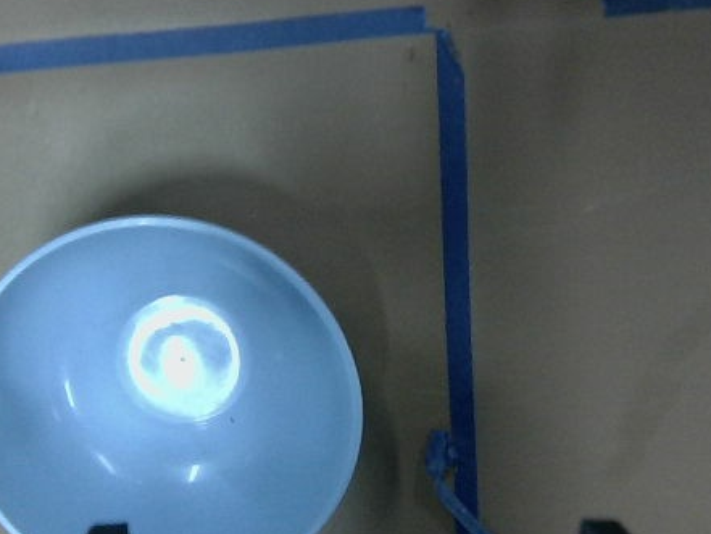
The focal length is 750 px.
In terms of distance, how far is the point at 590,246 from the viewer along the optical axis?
294mm

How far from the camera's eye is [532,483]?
318 millimetres

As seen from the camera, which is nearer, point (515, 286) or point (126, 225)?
point (126, 225)

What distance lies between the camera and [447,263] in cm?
29.2

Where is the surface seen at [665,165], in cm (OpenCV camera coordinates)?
(11.5, -3.8, 28.8)

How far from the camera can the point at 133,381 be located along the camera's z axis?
291mm

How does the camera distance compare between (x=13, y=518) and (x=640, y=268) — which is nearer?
(x=13, y=518)

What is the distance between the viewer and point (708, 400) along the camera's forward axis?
0.314 meters

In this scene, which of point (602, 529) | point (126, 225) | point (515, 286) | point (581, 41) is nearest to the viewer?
point (602, 529)

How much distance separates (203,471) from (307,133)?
0.455 ft

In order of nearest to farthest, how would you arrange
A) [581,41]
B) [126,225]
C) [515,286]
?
[126,225] → [581,41] → [515,286]

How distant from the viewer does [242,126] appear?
0.895 ft

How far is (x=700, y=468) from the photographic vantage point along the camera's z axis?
1.055 ft

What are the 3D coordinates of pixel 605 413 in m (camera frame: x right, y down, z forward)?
(0.101, 0.060, 0.312)

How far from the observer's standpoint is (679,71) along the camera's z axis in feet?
0.917

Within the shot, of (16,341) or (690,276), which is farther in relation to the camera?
(690,276)

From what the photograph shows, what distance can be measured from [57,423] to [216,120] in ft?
0.421

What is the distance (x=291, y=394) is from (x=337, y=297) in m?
0.042

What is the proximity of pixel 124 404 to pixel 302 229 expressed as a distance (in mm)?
99

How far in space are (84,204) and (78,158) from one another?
1.7cm

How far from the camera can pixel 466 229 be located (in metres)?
0.289

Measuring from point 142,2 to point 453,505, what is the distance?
0.763ft

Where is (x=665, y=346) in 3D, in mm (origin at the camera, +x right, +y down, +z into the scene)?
(122, 31, 307)
